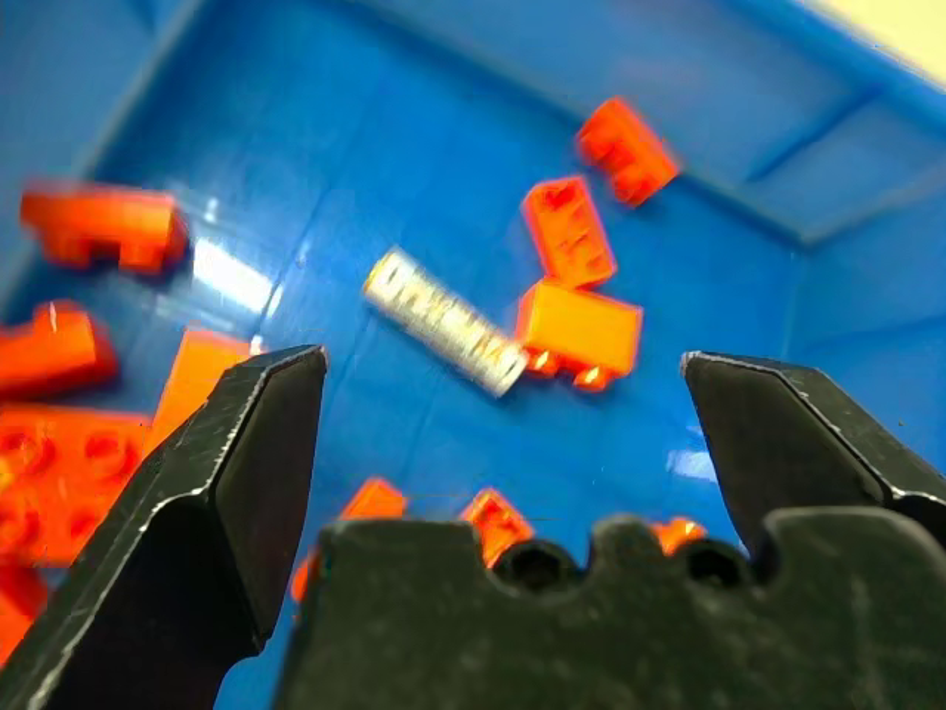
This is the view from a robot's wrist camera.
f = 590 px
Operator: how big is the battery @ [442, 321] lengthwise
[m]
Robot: 0.050 meters
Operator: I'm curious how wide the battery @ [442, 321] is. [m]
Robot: 0.016 meters
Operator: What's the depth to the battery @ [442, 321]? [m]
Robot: 0.159 meters
